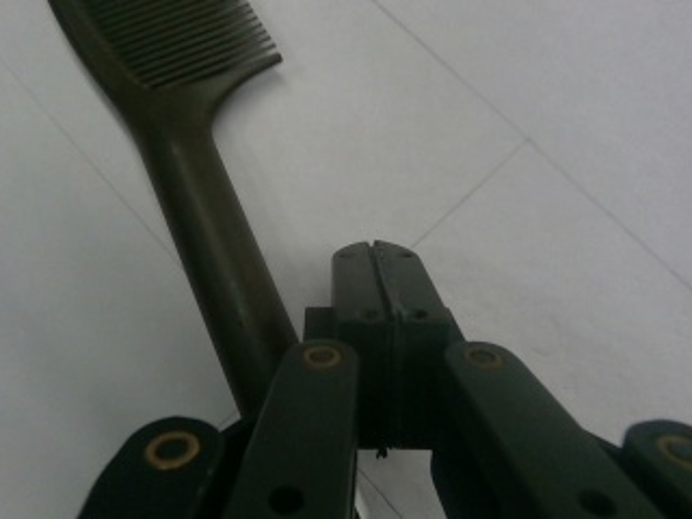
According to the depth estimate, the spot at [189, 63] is 12.8 cm from the camera.
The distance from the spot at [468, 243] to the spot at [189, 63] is 9.1 cm.
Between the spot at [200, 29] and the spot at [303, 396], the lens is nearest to the spot at [303, 396].
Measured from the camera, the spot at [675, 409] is 12.0 cm away.
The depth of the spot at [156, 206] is 13.0 cm.
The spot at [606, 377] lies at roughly 12.1 cm from the camera.
